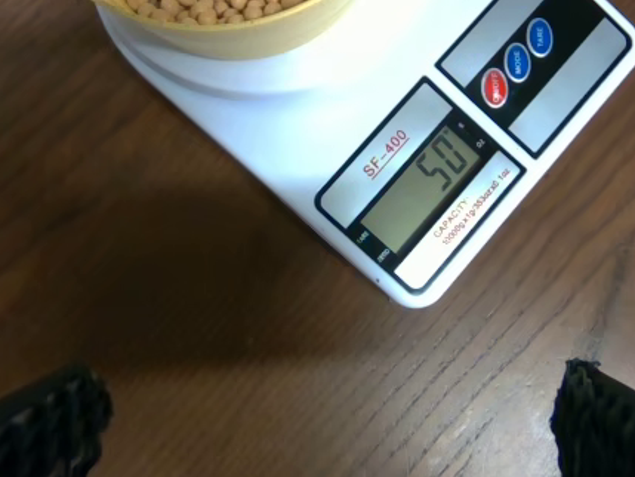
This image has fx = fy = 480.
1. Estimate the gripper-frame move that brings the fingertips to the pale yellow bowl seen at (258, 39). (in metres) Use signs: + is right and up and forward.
-0.024, 0.058, 0.089
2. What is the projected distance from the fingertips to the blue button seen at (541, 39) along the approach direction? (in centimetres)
13.4
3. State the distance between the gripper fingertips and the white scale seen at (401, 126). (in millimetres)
115
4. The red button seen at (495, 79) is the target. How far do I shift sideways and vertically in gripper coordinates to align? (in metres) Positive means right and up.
0.063, 0.041
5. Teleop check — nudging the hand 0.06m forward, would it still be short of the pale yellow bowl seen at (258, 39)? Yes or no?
yes
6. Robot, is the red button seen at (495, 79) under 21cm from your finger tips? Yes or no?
yes
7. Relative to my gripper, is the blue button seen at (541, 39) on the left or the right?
right
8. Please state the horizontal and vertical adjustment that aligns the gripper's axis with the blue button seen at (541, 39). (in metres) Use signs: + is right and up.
0.083, 0.055
